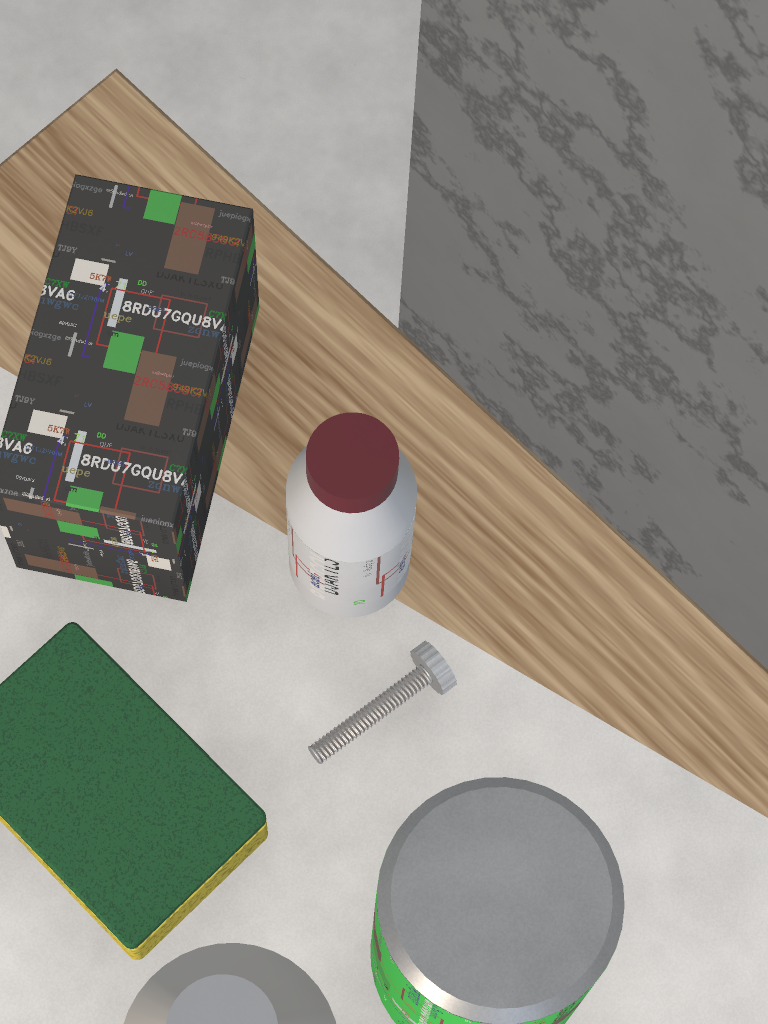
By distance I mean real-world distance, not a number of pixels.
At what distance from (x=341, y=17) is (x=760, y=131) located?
1.020 m

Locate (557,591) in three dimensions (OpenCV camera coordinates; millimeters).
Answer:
(63, 29, 826)

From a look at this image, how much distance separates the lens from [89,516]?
2.468 feet

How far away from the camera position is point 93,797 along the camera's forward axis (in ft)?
2.509

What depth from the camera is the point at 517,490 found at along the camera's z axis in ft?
2.754

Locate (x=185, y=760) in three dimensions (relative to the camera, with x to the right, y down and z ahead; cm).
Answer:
(-6.7, 8.4, 77.0)

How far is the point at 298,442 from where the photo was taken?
0.844m

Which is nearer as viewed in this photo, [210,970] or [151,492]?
[210,970]

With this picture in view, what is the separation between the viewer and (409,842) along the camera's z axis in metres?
0.681

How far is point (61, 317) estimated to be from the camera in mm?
769

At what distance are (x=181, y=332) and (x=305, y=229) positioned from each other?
109.8 centimetres

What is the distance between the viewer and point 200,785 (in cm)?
76.7

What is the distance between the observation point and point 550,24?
40.44 inches

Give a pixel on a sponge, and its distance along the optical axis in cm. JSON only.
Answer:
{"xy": [116, 793], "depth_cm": 76.5}

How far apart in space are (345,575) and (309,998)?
17.1 centimetres

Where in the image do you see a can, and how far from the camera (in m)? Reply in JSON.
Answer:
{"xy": [494, 907], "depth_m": 0.675}

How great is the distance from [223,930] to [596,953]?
0.161 meters

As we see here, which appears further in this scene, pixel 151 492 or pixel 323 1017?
pixel 151 492

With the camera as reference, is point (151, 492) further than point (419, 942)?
Yes
